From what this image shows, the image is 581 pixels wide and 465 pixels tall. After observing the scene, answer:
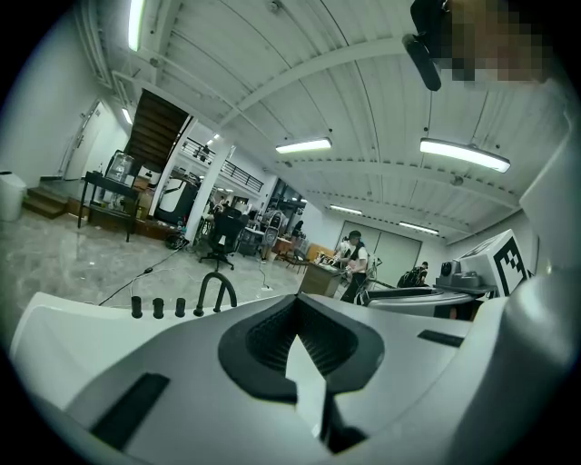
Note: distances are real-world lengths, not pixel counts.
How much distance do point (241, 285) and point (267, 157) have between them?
327.4 centimetres

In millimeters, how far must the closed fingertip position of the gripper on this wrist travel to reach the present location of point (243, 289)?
2194

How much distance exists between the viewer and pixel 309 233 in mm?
5201

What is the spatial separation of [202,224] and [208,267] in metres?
1.103

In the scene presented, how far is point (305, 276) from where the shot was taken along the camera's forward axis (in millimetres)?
2307

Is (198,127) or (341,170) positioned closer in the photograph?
(341,170)

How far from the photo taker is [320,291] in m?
2.101

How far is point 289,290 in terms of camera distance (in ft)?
8.443

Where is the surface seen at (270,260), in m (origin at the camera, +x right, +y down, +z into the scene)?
(-0.655, 0.964, 4.090)

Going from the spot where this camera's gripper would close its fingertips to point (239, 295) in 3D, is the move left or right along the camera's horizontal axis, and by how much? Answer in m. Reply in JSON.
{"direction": "left", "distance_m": 0.755}

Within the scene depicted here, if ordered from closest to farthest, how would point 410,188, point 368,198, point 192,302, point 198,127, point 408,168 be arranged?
point 192,302, point 408,168, point 410,188, point 368,198, point 198,127

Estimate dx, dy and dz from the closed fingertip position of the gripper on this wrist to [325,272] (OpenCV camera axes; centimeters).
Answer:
(52.2, 64.9, 202.2)

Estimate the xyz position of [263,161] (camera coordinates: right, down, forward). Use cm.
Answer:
(-80.2, -187.8, 357.0)

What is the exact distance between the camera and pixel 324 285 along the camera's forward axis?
2.093m

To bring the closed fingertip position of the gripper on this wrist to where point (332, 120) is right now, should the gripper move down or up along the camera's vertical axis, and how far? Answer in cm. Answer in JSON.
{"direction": "up", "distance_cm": 165.4}

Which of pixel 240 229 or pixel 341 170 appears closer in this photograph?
pixel 240 229

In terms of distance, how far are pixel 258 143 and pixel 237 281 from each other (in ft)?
10.115

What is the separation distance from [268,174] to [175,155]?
363.8cm

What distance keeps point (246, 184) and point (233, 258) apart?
376.9 cm

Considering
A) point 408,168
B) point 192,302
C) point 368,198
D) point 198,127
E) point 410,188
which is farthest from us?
point 198,127

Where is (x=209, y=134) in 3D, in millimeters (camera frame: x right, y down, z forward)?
(-3996, -4503, 5263)

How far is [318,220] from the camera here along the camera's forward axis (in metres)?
5.088

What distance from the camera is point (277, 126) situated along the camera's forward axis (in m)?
2.236

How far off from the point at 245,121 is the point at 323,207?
3.648m

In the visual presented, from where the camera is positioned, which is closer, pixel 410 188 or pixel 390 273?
pixel 410 188

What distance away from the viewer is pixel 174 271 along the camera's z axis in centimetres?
151.7

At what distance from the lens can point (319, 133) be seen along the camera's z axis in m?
2.064
